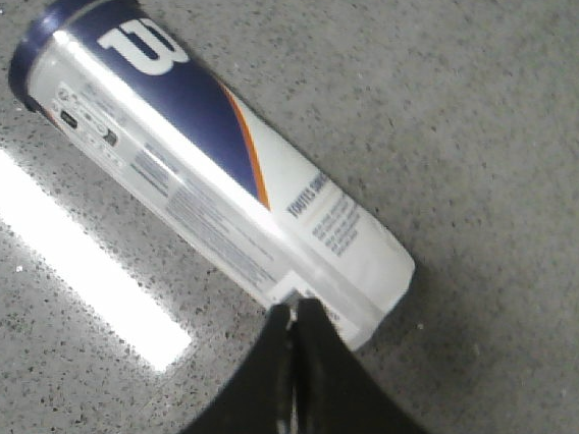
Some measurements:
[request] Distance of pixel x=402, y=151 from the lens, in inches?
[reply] 12.6 inches
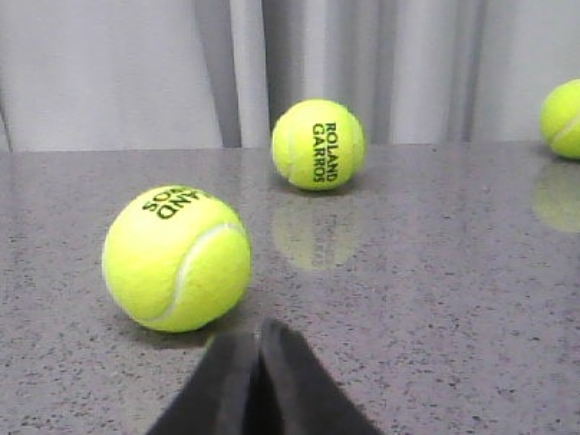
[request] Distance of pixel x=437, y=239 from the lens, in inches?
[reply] 17.4 inches
